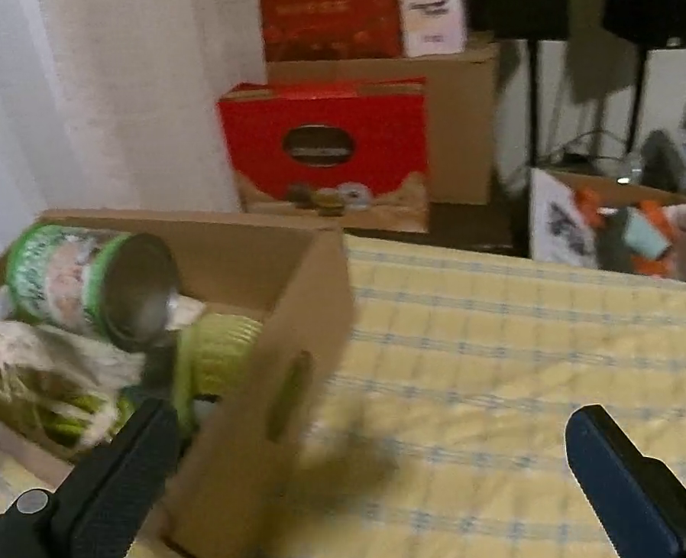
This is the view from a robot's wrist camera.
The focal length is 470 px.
Next, the distance between the point at <475, 94> and the can near <95, 288>. Roughly is fine.

23 inches

Camera distance of the point at <419, 157>? Roughly is fine.

26 inches

Find the depth of the yellow checked cloth near <500, 372>. Roughly is fine.

13 inches

Depth-wise, the can near <95, 288> or the point at <191, 554>: which comes first?

the point at <191, 554>

How far away does the point at <475, 94> sit from the point where this was shot? Roughly is fine.

26 inches

